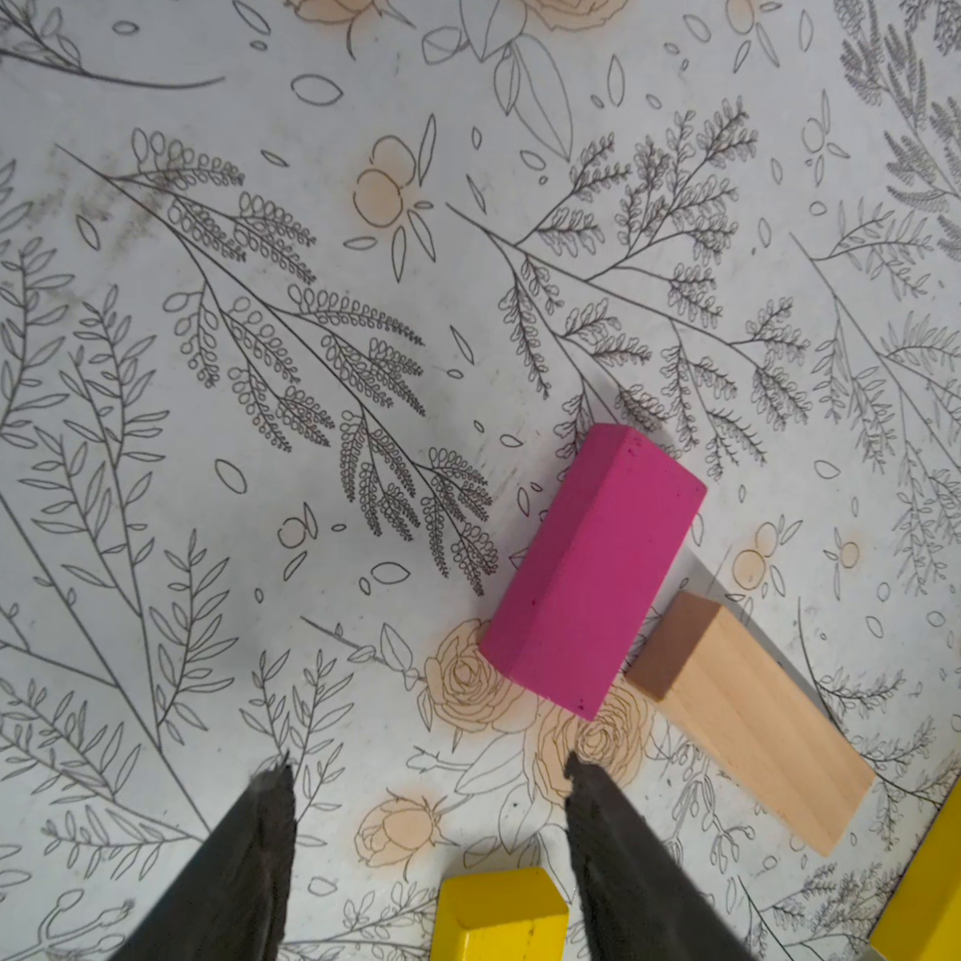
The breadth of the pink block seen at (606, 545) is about 3.1 cm.
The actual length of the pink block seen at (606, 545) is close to 6.0 cm.
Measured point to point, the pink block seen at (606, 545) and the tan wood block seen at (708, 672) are 4.8 cm apart.
